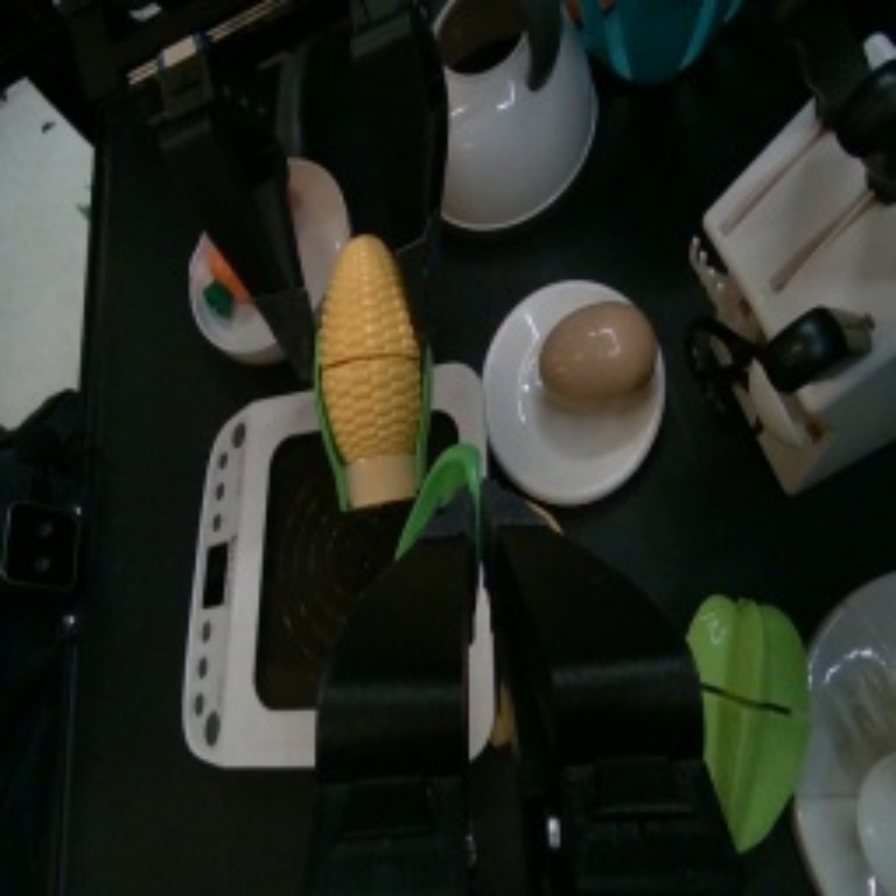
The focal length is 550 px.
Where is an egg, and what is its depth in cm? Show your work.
Position in the image: (579, 379)
Edges: (539, 369), (653, 338)
Span in pixels = sqrt((653 - 539)**2 + (369 - 338)**2) = 118 px
Actual span ~ 5.7 cm
Distance from the camera = focal length * actual span / span in pixels = 550 * 5.7 / 118 = 26.6 cm
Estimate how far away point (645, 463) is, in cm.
28.6
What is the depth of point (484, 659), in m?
0.249
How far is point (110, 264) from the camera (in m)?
0.444
